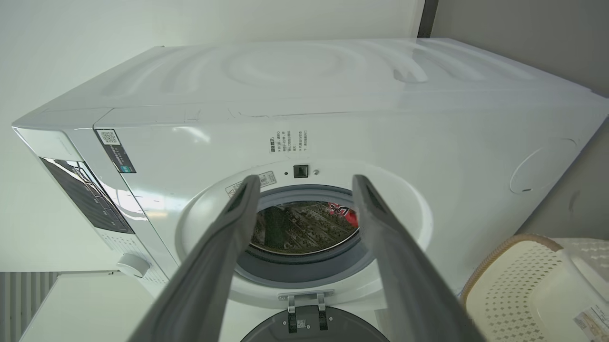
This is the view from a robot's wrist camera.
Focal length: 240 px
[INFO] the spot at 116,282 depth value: 47.3 inches
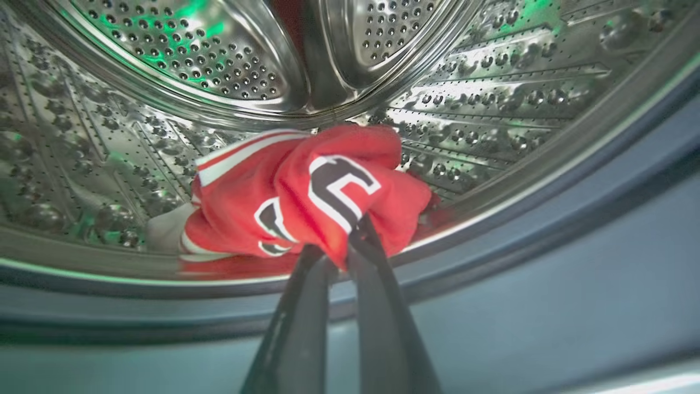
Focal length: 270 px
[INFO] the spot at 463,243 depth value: 6.8 inches
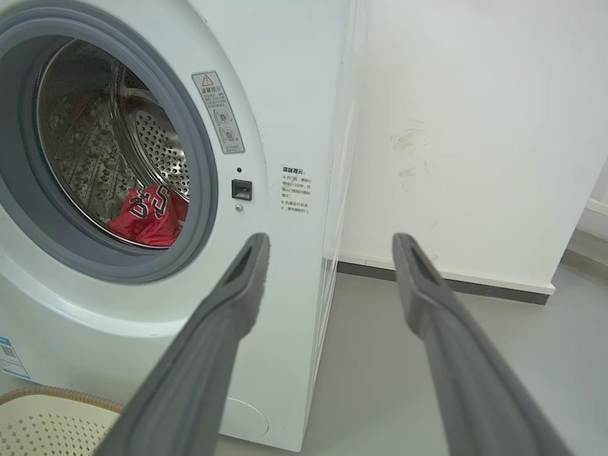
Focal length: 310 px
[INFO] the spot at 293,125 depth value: 11.5 inches
